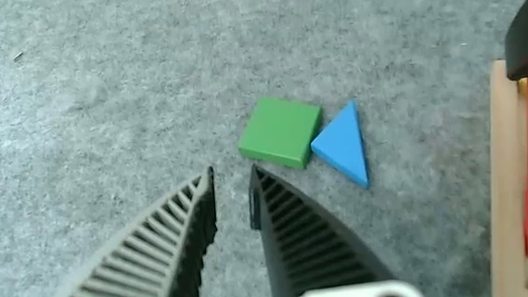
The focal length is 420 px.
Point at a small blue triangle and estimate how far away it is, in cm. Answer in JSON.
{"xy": [343, 144], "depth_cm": 18.6}
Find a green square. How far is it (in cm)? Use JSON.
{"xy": [279, 132], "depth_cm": 19.3}
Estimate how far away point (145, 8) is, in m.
0.268
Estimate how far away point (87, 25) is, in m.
0.266
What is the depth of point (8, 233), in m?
0.193
